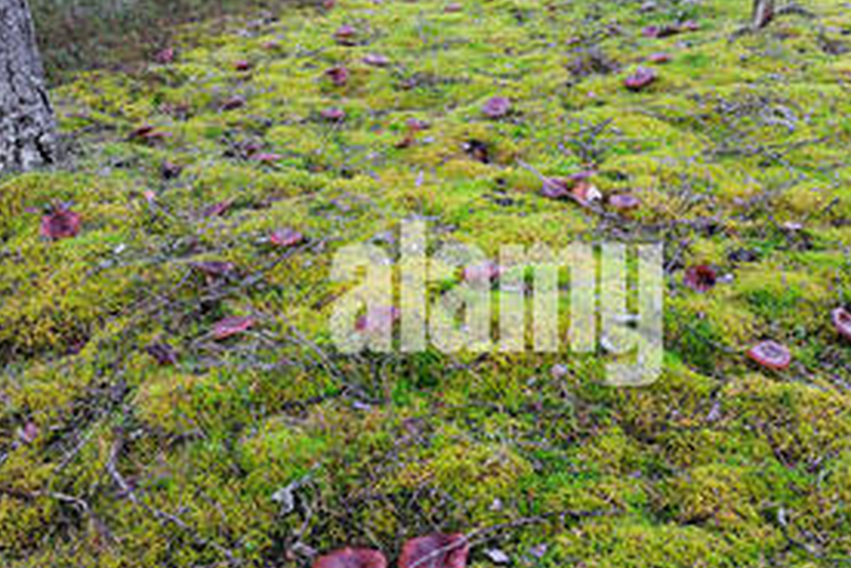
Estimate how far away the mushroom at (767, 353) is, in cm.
314.6
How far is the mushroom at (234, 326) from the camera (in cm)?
332.5
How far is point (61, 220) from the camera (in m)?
4.18
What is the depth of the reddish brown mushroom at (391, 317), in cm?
329.3
